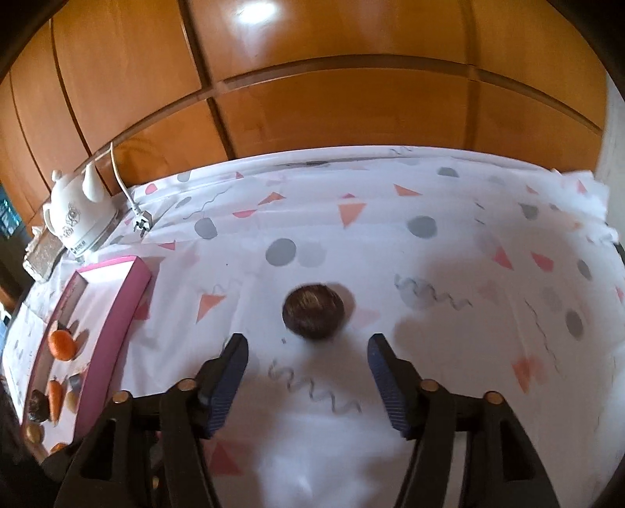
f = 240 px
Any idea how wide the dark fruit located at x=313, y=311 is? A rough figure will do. 4 centimetres.
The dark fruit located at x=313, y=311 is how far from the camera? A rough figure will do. 16 centimetres.
